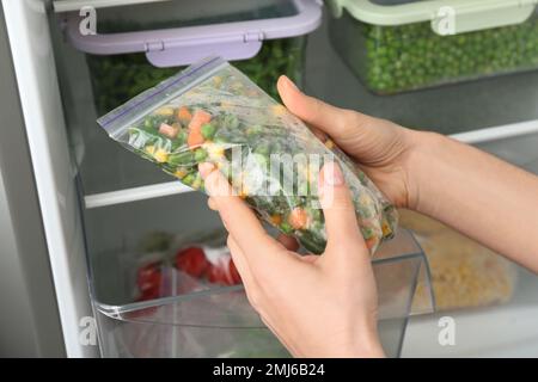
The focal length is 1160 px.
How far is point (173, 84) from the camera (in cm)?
76.1
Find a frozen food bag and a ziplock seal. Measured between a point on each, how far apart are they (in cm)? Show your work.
Frozen food bag: pixel (244, 151), depth ≈ 72.5 cm
Ziplock seal: pixel (159, 96), depth ≈ 74.9 cm
Gap across the image ≈ 6.6 cm
Depth gap = 74.9 − 72.5 = 2.4 cm
Straight-line distance = √(gap across the image² + depth gap²) = √(6.6² + 2.4²) = 7.0 cm
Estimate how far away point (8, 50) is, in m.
0.732
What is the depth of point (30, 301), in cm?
86.0
